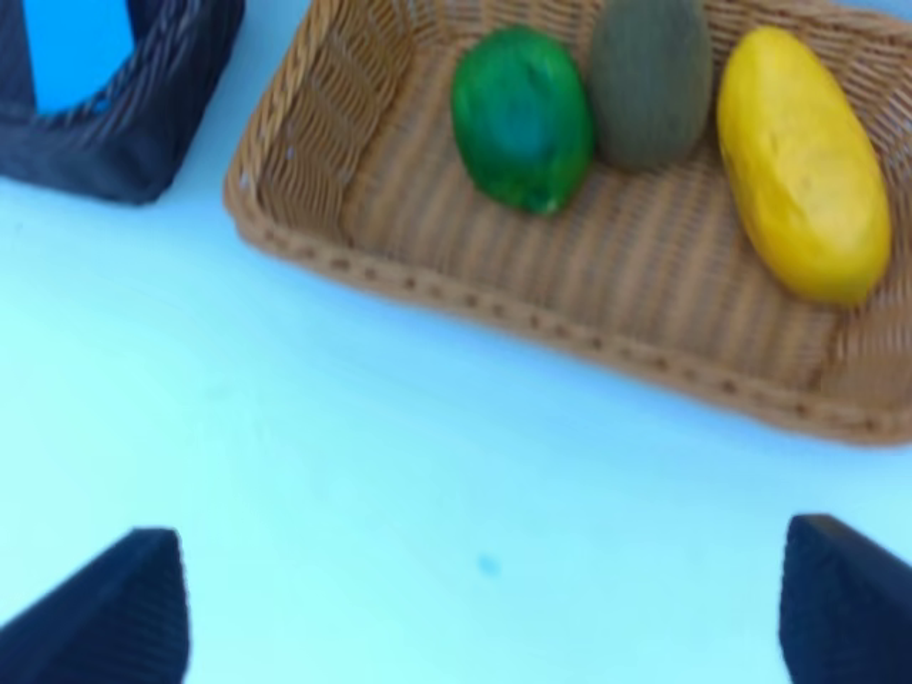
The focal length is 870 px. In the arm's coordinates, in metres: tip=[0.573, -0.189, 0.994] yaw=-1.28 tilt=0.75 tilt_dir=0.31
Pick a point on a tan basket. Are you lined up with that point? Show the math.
Tan basket: pixel (644, 281)
Where the gripper would land if lowered vertically: (452, 635)
Error right in the picture ≈ 0.095 m
Error up in the picture ≈ 0.163 m
Picture right, in the arm's axes = (cos(yaw), sin(yaw)) = (cos(-1.28), sin(-1.28)) = (0.287, -0.958)
Picture up, in the arm's axes = (-sin(yaw), cos(yaw)) = (0.958, 0.287)
Move = error right * picture right + error up * picture up = 0.095 * (0.287, -0.958) + 0.163 * (0.958, 0.287) = (0.183, -0.044) m
New position = tip + move = (0.573, -0.189) + (0.183, -0.044) = (0.756, -0.233) m
Distance to move = sqrt(0.183^2 + (-0.044)^2) = 0.188 m
Lined up (within 0.02 m)? 0.188 >= 0.02, so no
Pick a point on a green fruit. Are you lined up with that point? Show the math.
Green fruit: pixel (523, 131)
Where the gripper would land if lowered vertically: (452, 635)
Error right in the picture ≈ 0.032 m
Error up in the picture ≈ 0.211 m
Picture right, in the arm's axes = (cos(yaw), sin(yaw)) = (cos(-1.28), sin(-1.28)) = (0.287, -0.958)
Picture up, in the arm's axes = (-sin(yaw), cos(yaw)) = (0.958, 0.287)
Move = error right * picture right + error up * picture up = 0.032 * (0.287, -0.958) + 0.211 * (0.958, 0.287) = (0.211, 0.030) m
New position = tip + move = (0.573, -0.189) + (0.211, 0.030) = (0.784, -0.159) m
Distance to move = sqrt(0.211^2 + 0.030^2) = 0.213 m
Lined up (within 0.02 m)? 0.213 >= 0.02, so no
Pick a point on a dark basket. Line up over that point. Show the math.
Dark basket: pixel (116, 148)
Where the gripper would land if lowered vertically: (452, 635)
Error right in the picture ≈ -0.145 m
Error up in the picture ≈ 0.198 m
Picture right, in the arm's axes = (cos(yaw), sin(yaw)) = (cos(-1.28), sin(-1.28)) = (0.287, -0.958)
Picture up, in the arm's axes = (-sin(yaw), cos(yaw)) = (0.958, 0.287)
Move = error right * picture right + error up * picture up = -0.145 * (0.287, -0.958) + 0.198 * (0.958, 0.287) = (0.148, 0.196) m
New position = tip + move = (0.573, -0.189) + (0.148, 0.196) = (0.721, 0.007) m
Distance to move = sqrt(0.148^2 + 0.196^2) = 0.246 m
Lined up before the move (within 0.02 m)? 0.246 >= 0.02, so no
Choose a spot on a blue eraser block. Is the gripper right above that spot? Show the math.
Blue eraser block: pixel (80, 39)
Where the gripper would land if lowered vertically: (452, 635)
Error right in the picture ≈ -0.179 m
Error up in the picture ≈ 0.273 m
Picture right, in the arm's axes = (cos(yaw), sin(yaw)) = (cos(-1.28), sin(-1.28)) = (0.287, -0.958)
Picture up, in the arm's axes = (-sin(yaw), cos(yaw)) = (0.958, 0.287)
Move = error right * picture right + error up * picture up = -0.179 * (0.287, -0.958) + 0.273 * (0.958, 0.287) = (0.210, 0.250) m
New position = tip + move = (0.573, -0.189) + (0.210, 0.250) = (0.783, 0.061) m
Distance to move = sqrt(0.210^2 + 0.250^2) = 0.326 m
Lined up (within 0.02 m)? 0.326 >= 0.02, so no
